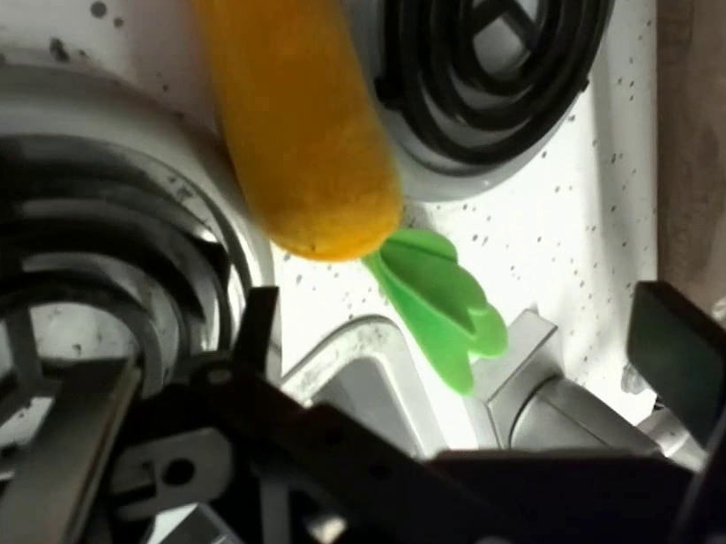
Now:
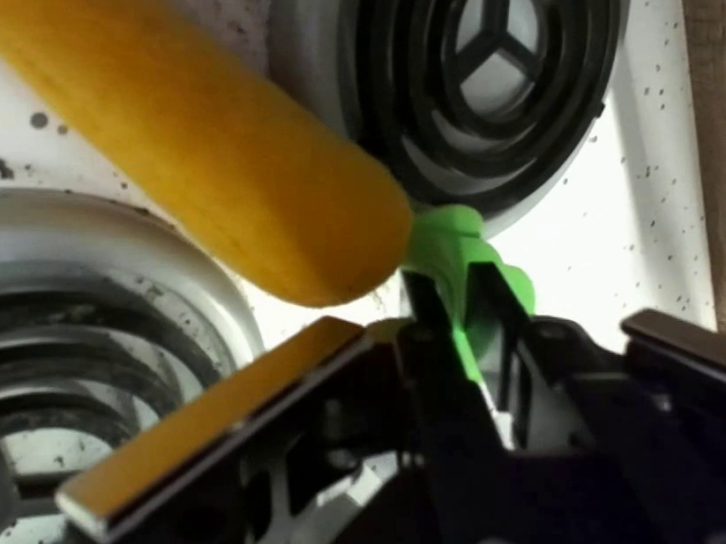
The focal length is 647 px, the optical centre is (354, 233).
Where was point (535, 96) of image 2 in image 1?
[532, 62]
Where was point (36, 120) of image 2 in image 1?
[96, 8]
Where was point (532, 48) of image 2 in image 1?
[532, 16]
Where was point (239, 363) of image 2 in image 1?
[252, 280]
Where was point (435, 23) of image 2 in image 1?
out of view
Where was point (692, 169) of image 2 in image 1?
[651, 163]
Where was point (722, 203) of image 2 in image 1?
[673, 198]
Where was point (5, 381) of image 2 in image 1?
[48, 249]
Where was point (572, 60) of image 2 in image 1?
[567, 33]
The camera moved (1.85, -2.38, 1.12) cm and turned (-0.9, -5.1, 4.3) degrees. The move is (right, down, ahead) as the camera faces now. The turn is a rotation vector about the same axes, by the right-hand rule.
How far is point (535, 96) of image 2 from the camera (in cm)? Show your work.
Same point in image 1: (532, 62)
Lens distortion: small
Without the rotation = (532, 62) rotated by (0.9, 5.1, -4.3) degrees = (582, 31)
Shift in y = 31 - 96 = -65 px
Pixels from centre = 31 - 233 = -202 px
Depth = (focal length * move down - pixels from centre * move ahead) / shift = (647 * (-2.38) - (-202) * 1.12) / (-65) = (-1539.86 - (-226.24)) / (-65) = -1313.62 / (-65) = 20.2 cm
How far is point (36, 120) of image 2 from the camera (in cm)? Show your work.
Same point in image 1: (96, 8)
Lens distortion: small
Without the rotation = (96, 8) rotated by (0.9, 5.1, -4.3) degrees = (144, 21)
Shift in x = 144 - 36 = 108 px
Pixels from centre = 144 - 354 = -210 px
Depth = (focal length * move right - pixels from centre * move ahead) / shift = (647 * 1.85 - (-210) * 1.12) / 108 = (1196.95 - (-235.2)) / 108 = 1432.15 / 108 = 13.3 cm
